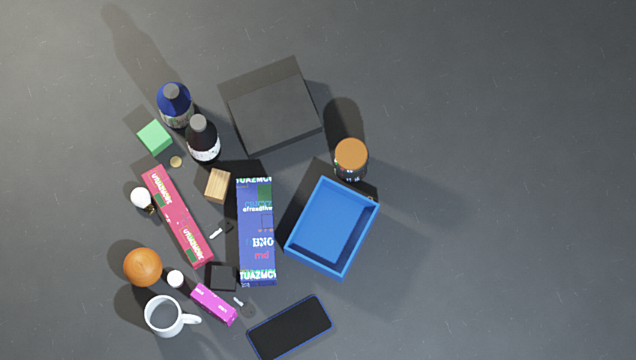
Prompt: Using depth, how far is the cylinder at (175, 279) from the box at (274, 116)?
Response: 0.36 m

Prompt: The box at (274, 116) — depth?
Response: 3.97 m

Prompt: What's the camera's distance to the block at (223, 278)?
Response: 3.92 m

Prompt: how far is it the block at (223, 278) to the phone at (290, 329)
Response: 0.16 m

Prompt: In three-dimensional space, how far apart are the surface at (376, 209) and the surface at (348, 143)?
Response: 0.14 m

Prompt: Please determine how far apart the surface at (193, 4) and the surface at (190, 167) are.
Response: 0.33 m

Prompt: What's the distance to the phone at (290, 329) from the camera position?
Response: 3.92 m

